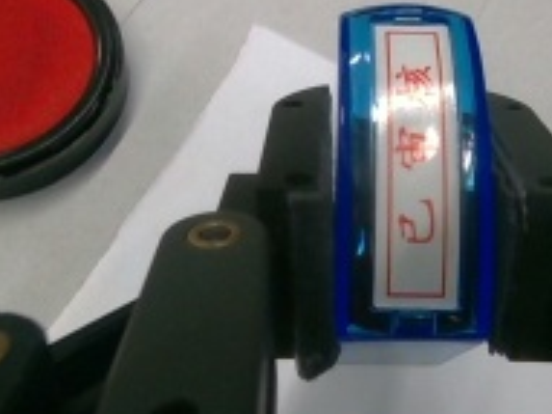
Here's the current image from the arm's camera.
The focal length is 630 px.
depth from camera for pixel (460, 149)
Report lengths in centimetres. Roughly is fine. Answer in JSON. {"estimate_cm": 9}
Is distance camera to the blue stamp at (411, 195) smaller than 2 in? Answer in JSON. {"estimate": false}
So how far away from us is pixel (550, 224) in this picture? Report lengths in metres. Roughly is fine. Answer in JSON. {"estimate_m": 0.08}
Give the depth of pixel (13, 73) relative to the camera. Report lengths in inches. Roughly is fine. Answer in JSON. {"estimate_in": 6}
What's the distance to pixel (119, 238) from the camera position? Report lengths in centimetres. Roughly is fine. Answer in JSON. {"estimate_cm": 16}
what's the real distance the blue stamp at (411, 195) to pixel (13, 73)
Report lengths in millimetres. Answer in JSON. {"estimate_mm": 114}
